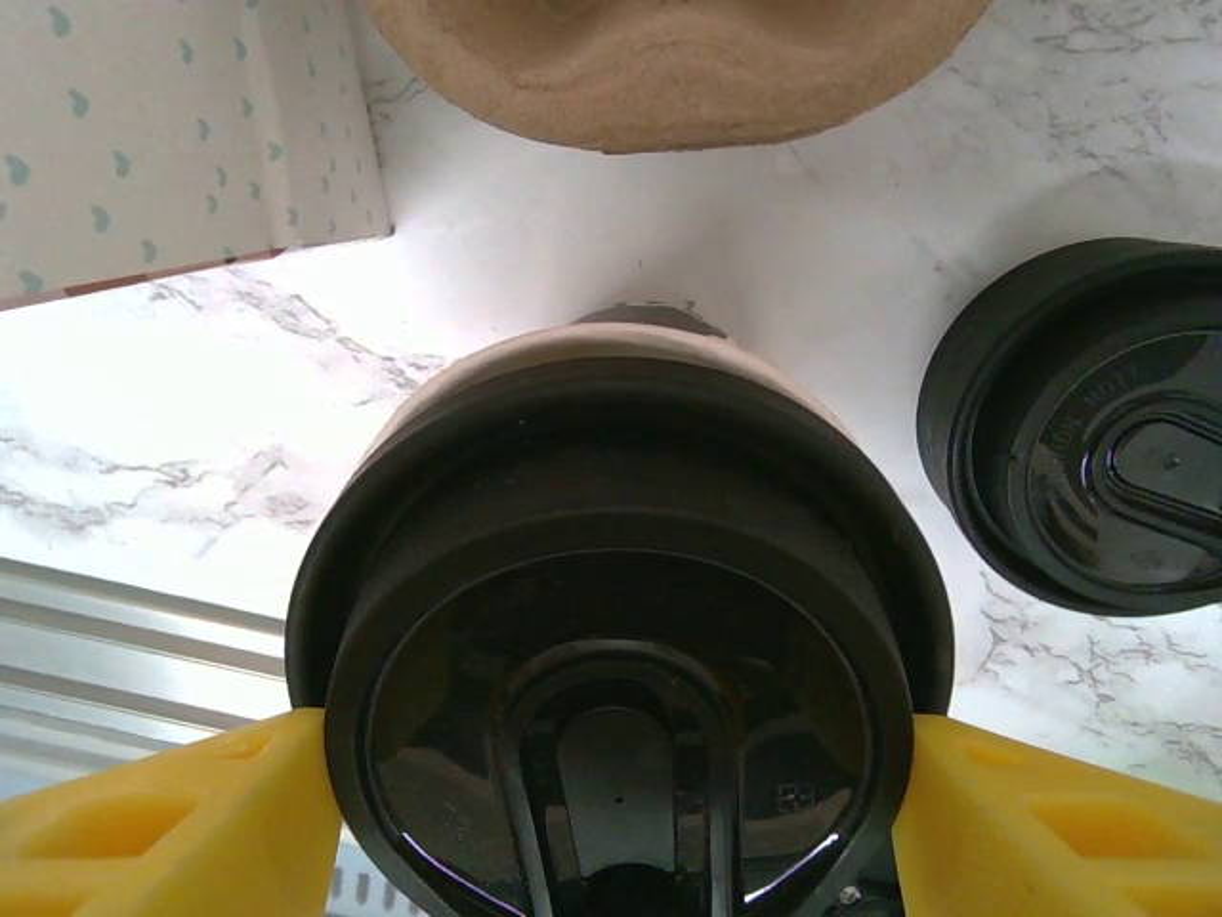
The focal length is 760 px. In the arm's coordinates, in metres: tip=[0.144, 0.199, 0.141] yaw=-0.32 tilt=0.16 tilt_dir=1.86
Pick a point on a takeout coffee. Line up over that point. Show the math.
Takeout coffee: pixel (621, 631)
Where the gripper would land: (614, 750)
Gap right in the image ≈ 0.002 m
Gap up in the image ≈ 0.021 m
Image right, in the arm's axes = (cos(yaw), sin(yaw)) = (cos(-0.32), sin(-0.32)) = (0.949, -0.315)
Image up, in the arm's axes = (-sin(yaw), cos(yaw)) = (0.315, 0.949)
Move = gap right · image right + gap up · image up = 0.002 · (0.949, -0.315) + 0.021 · (0.315, 0.949) = (0.009, 0.019) m
New position = tip + move = (0.144, 0.199) + (0.009, 0.019) = (0.153, 0.218) m
Distance to move = √(0.009² + 0.019²) = 0.021 m
Already lined up (within 0.02 m)? 0.021 ≥ 0.02, so no
